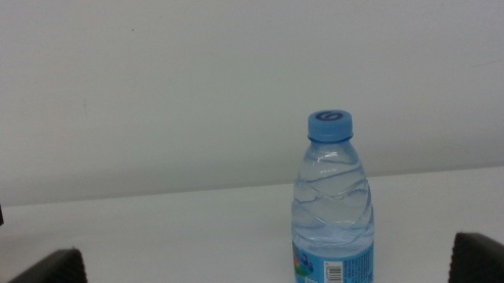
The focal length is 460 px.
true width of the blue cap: 1.2 inches.
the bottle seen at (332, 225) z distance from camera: 13.1 inches.
